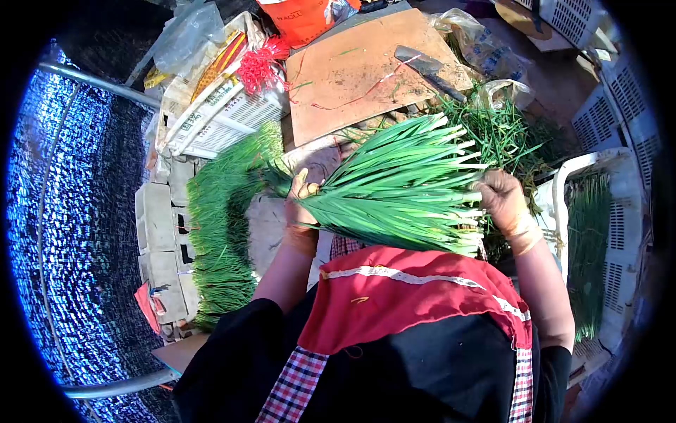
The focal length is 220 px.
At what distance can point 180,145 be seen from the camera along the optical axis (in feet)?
2.529

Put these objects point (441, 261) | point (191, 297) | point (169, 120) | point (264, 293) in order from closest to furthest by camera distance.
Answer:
point (441, 261) → point (264, 293) → point (169, 120) → point (191, 297)

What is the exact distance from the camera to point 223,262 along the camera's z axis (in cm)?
99.4

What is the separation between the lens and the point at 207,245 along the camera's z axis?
1.059 meters

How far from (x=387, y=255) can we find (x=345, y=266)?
4.5cm

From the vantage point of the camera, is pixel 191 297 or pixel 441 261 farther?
pixel 191 297

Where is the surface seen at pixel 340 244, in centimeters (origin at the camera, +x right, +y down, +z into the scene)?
(0.5, 7.2, 39.4)

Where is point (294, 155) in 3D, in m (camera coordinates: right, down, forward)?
(-0.194, -0.221, 0.931)

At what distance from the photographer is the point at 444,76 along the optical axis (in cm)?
45.9

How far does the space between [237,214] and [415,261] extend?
1.023 metres

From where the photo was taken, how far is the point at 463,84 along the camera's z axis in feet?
1.409

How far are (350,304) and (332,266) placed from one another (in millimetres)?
63

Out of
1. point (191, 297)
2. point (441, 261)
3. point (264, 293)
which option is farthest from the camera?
point (191, 297)

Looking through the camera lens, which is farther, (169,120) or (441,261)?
(169,120)

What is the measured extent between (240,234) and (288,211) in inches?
28.88

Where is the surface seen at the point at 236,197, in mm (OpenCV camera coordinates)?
(-499, -39, 985)

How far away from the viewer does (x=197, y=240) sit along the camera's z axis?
1089 millimetres

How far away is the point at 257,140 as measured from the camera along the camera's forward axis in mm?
946

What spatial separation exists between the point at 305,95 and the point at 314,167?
0.326 metres

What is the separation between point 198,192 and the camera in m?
1.093

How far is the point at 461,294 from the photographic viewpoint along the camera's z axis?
14.0cm

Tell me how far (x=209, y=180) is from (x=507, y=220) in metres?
1.279
